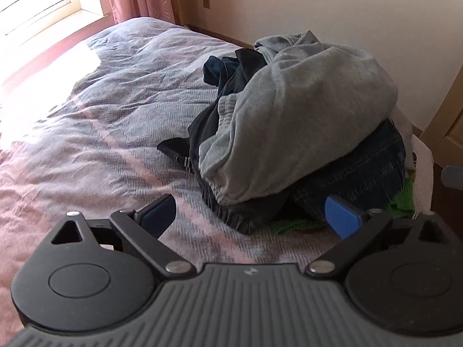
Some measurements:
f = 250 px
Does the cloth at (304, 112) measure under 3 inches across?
No.
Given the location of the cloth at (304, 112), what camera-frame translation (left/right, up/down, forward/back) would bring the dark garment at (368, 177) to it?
4.1 inches to the left, 3.4 inches up, 1.5 inches back.
